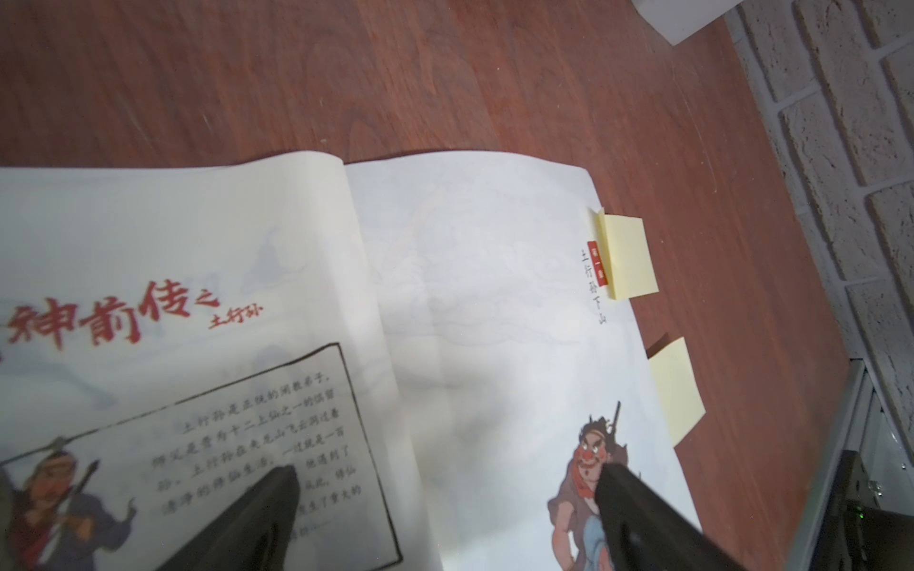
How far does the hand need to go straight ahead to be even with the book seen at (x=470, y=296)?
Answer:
Approximately 6.0 centimetres.
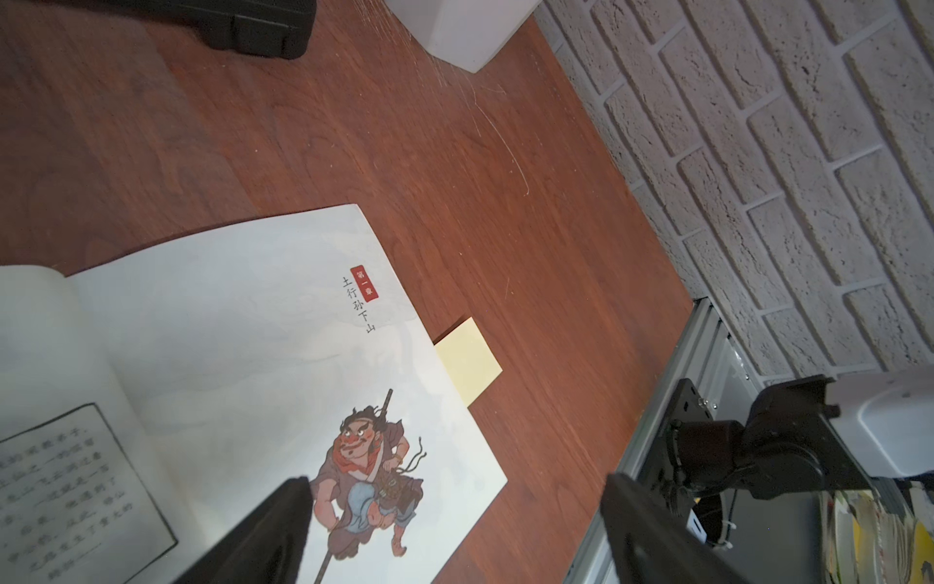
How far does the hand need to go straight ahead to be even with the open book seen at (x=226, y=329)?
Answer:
Approximately 8.9 centimetres.
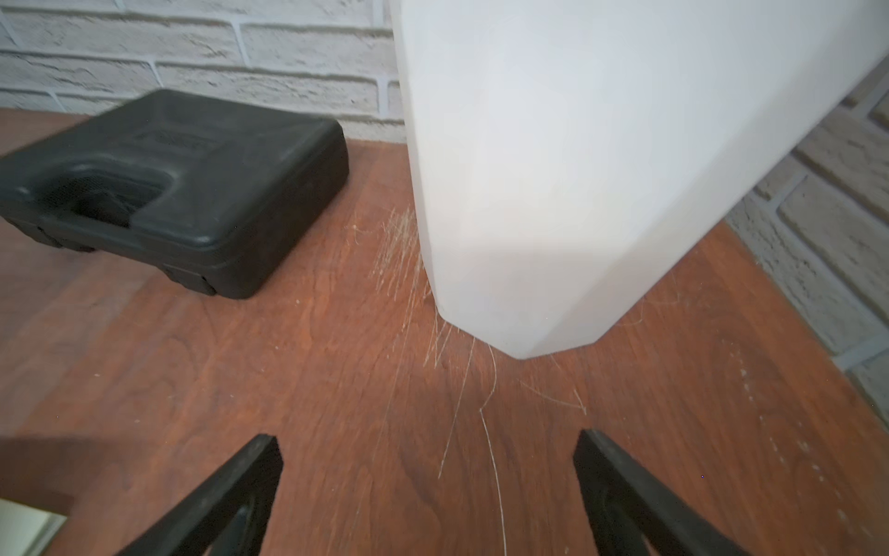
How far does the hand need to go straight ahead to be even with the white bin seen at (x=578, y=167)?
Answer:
Approximately 4.8 centimetres.
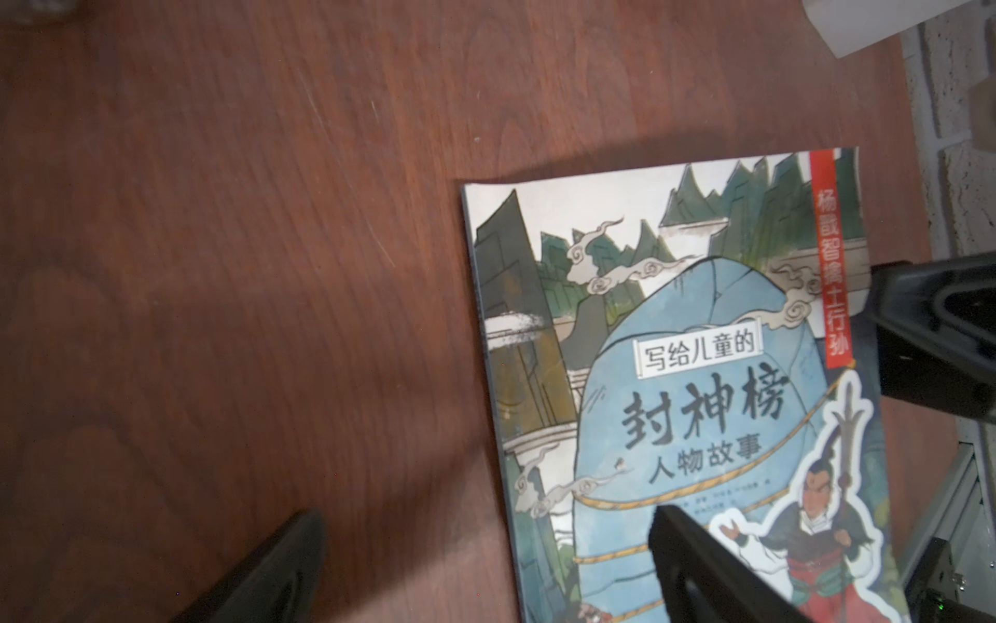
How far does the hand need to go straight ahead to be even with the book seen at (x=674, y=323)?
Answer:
Approximately 6.8 centimetres.
